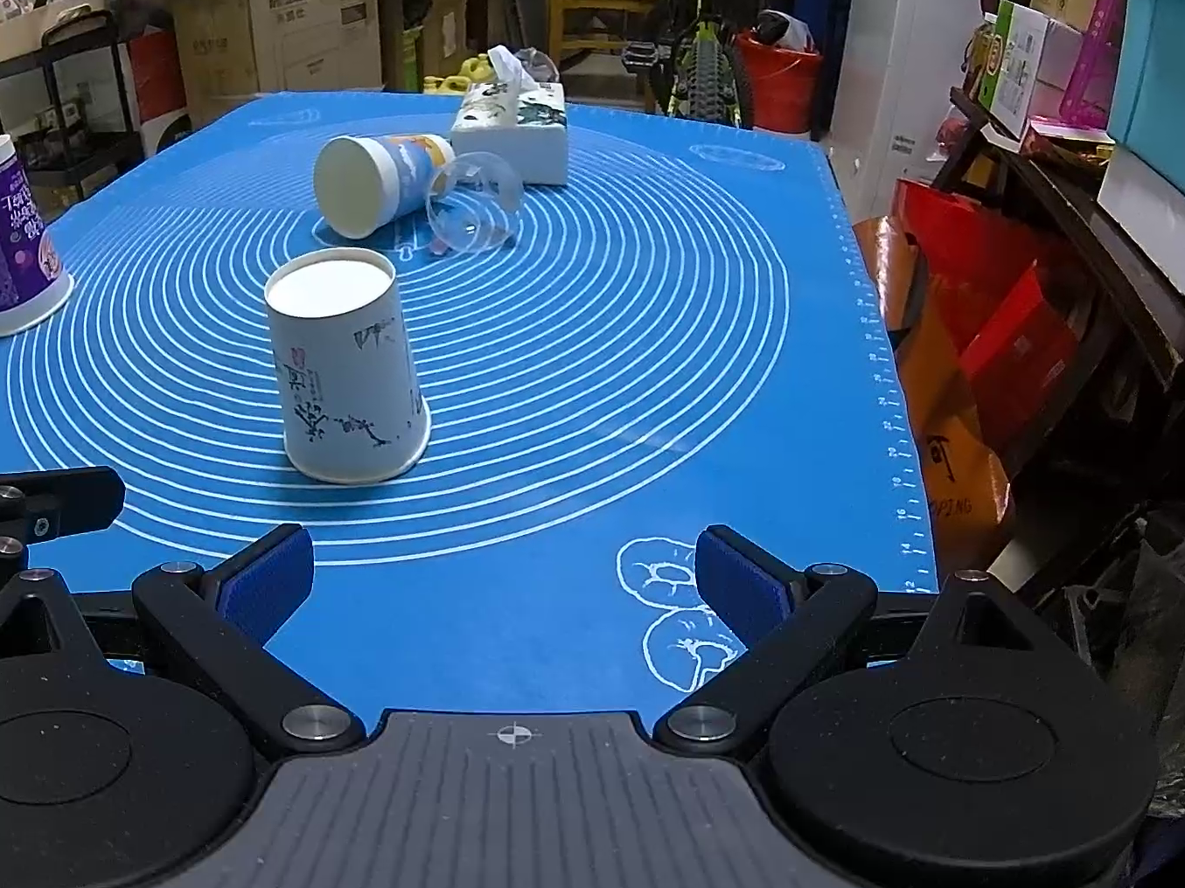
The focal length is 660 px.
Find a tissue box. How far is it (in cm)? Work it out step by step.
Pixel: (504, 121)
Edges: (450, 133), (567, 133)
Size in the image = 567 − 450 = 117 px
Physical size ≈ 8.7 cm
Depth = focal length × physical size / size in the image = 660 × 8.7 / 117 = 49.1 cm
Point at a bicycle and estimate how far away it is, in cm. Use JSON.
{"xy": [698, 78], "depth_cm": 80.8}
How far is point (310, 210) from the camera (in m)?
0.463
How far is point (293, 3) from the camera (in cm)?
105.1
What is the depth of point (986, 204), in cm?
100.6
